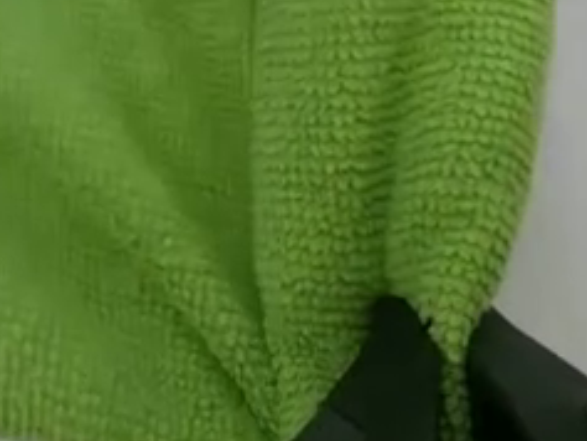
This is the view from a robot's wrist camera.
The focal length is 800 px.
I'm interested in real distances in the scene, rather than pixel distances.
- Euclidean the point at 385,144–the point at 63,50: 54 mm
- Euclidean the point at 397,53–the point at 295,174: 22 mm
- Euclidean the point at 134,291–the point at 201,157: 23 mm
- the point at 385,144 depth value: 109 mm
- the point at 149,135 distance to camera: 125 mm
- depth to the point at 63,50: 128 mm
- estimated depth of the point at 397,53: 109 mm
